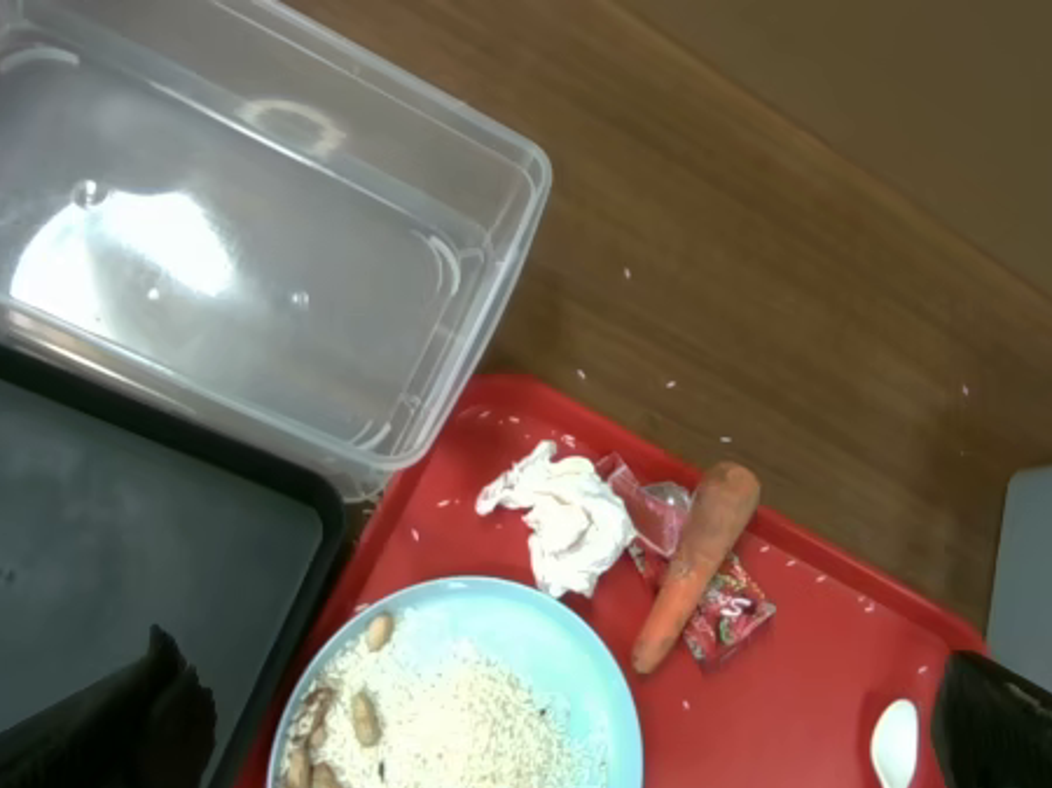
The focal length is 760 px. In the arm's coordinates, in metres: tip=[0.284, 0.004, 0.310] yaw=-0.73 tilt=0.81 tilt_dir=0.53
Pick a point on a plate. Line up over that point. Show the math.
Plate: pixel (494, 616)
Where the gripper would land: (374, 666)
Offset right in the image ~ 0.060 m
Offset up in the image ~ 0.026 m
Image right, in the arm's axes = (cos(yaw), sin(yaw)) = (cos(-0.73), sin(-0.73)) = (0.745, -0.667)
Image up, in the arm's axes = (-sin(yaw), cos(yaw)) = (0.667, 0.745)
Move = offset right * image right + offset up * image up = 0.060 * (0.745, -0.667) + 0.026 * (0.667, 0.745) = (0.062, -0.021) m
New position = tip + move = (0.284, 0.004) + (0.062, -0.021) = (0.346, -0.017) m
Distance to move = sqrt(0.062**2 + (-0.021)**2) = 0.065 m
Lined up to begin with (within 0.02 m)? 0.065 >= 0.02, so no
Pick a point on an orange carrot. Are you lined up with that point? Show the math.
Orange carrot: pixel (723, 506)
Where the gripper would land: (374, 666)
Offset right in the image ~ 0.182 m
Offset up in the image ~ 0.088 m
Image right, in the arm's axes = (cos(yaw), sin(yaw)) = (cos(-0.73), sin(-0.73)) = (0.745, -0.667)
Image up, in the arm's axes = (-sin(yaw), cos(yaw)) = (0.667, 0.745)
Move = offset right * image right + offset up * image up = 0.182 * (0.745, -0.667) + 0.088 * (0.667, 0.745) = (0.194, -0.056) m
New position = tip + move = (0.284, 0.004) + (0.194, -0.056) = (0.478, -0.052) m
Distance to move = sqrt(0.194**2 + (-0.056)**2) = 0.202 m
Lined up (within 0.02 m)? 0.202 >= 0.02, so no
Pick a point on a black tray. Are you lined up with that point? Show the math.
Black tray: pixel (47, 517)
Where the gripper would land: (374, 666)
Offset right in the image ~ -0.158 m
Offset up in the image ~ 0.065 m
Image right, in the arm's axes = (cos(yaw), sin(yaw)) = (cos(-0.73), sin(-0.73)) = (0.745, -0.667)
Image up, in the arm's axes = (-sin(yaw), cos(yaw)) = (0.667, 0.745)
Move = offset right * image right + offset up * image up = -0.158 * (0.745, -0.667) + 0.065 * (0.667, 0.745) = (-0.074, 0.154) m
New position = tip + move = (0.284, 0.004) + (-0.074, 0.154) = (0.210, 0.158) m
Distance to move = sqrt((-0.074)**2 + 0.154**2) = 0.171 m
Lined up (within 0.02 m)? 0.171 >= 0.02, so no
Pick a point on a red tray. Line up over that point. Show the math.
Red tray: pixel (753, 726)
Where the gripper would land: (374, 666)
Offset right in the image ~ 0.220 m
Offset up in the image ~ -0.033 m
Image right, in the arm's axes = (cos(yaw), sin(yaw)) = (cos(-0.73), sin(-0.73)) = (0.745, -0.667)
Image up, in the arm's axes = (-sin(yaw), cos(yaw)) = (0.667, 0.745)
Move = offset right * image right + offset up * image up = 0.220 * (0.745, -0.667) + (-0.033) * (0.667, 0.745) = (0.142, -0.171) m
New position = tip + move = (0.284, 0.004) + (0.142, -0.171) = (0.426, -0.167) m
Distance to move = sqrt(0.142**2 + (-0.171)**2) = 0.222 m
Lined up to begin with (within 0.02 m)? 0.222 >= 0.02, so no
